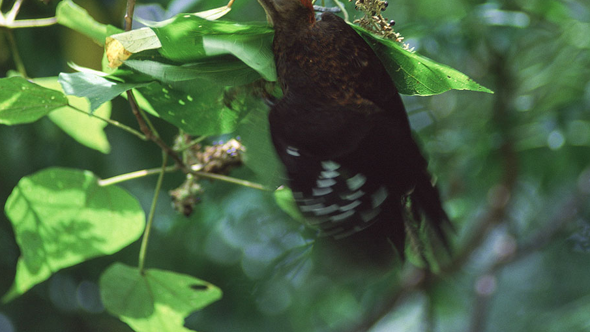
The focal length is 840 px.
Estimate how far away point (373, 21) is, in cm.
53.5
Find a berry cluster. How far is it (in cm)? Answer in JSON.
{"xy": [206, 164], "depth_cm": 66.7}
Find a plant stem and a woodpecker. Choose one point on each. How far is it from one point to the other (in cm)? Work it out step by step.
Plant stem: pixel (151, 215), depth ≈ 63.7 cm
Woodpecker: pixel (341, 124), depth ≈ 51.2 cm
Gap across the image ≈ 16.0 cm
Depth gap = 63.7 − 51.2 = 12.5 cm
Straight-line distance = √(gap across the image² + depth gap²) = √(16.0² + 12.5²) = 20.3 cm
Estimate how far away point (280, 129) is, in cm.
52.2
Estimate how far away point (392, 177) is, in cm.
53.8
